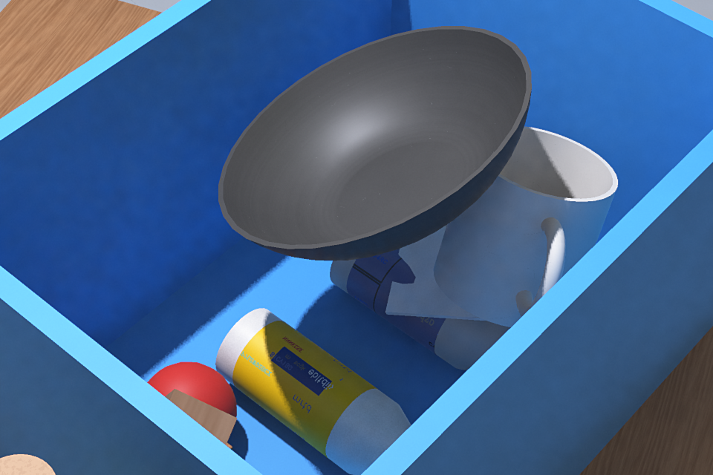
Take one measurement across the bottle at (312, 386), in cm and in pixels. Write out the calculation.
Real size ≈ 5.0 cm
Edges: (284, 425), (334, 359)
Apparent size = √((334 − 284)² + (425 − 359)²) = 83 px
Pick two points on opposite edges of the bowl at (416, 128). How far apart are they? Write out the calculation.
Real size ≈ 18.0 cm
Edges: (231, 226), (530, 68)
Apparent size = √((530 − 231)² + (226 − 68)²) = 338 px
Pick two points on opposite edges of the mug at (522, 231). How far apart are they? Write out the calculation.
Real size ≈ 12.2 cm
Edges: (463, 308), (588, 148)
Apparent size = √((588 − 463)² + (308 − 148)²) = 203 px
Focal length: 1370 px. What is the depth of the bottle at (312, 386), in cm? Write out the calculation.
Distance = focal length × real size / apparent size = 1370 × 5.0 / 83 = 82.5 cm
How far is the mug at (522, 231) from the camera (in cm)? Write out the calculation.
Distance = focal length × real size / apparent size = 1370 × 12.2 / 203 = 82.3 cm
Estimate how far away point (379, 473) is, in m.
0.588
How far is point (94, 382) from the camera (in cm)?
62.8
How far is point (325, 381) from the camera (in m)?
0.821
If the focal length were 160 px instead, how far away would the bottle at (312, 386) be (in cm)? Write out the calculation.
Distance = focal length × real size / apparent size = 160 × 5.0 / 83 = 9.6 cm
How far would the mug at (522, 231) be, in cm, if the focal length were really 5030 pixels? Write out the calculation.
Distance = focal length × real size / apparent size = 5030 × 12.2 / 203 = 302.3 cm
